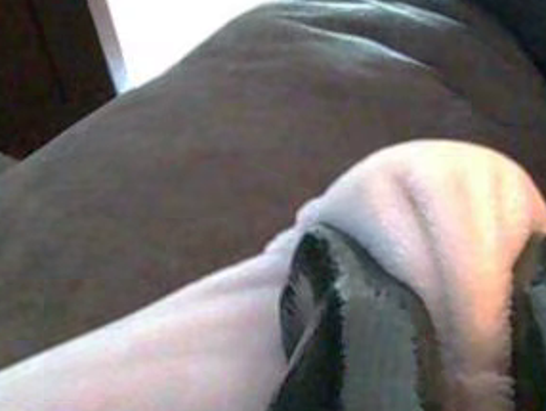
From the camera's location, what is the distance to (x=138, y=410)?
10.1 cm

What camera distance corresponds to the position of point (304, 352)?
0.071 meters

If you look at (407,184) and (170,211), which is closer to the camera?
(407,184)

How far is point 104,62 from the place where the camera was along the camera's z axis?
45.62 inches

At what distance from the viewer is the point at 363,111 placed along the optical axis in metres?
0.456

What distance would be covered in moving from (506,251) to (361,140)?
361mm

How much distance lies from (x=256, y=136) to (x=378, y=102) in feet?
0.290

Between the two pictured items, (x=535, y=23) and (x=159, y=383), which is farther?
(x=535, y=23)

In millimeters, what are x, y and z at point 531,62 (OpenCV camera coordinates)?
(192, -106, 559)

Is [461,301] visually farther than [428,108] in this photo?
No

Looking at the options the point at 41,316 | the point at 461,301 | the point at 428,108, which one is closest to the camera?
the point at 461,301

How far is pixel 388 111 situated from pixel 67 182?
0.623 feet

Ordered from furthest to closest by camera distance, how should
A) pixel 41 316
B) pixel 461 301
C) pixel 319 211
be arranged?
pixel 41 316, pixel 319 211, pixel 461 301

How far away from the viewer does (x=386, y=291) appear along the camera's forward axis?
2.95 inches

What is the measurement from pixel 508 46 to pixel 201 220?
300 mm

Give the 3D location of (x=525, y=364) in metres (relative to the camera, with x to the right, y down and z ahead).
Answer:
(0.022, 0.014, 0.066)

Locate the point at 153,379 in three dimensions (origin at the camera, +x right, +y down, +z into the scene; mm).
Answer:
(-16, 24, 104)

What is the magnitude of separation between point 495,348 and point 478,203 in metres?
0.019

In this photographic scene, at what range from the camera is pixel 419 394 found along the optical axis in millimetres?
60

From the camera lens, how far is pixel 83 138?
0.432 m

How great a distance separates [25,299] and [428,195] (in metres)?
0.283

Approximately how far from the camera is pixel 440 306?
0.074 meters

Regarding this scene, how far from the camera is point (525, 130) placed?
525 millimetres
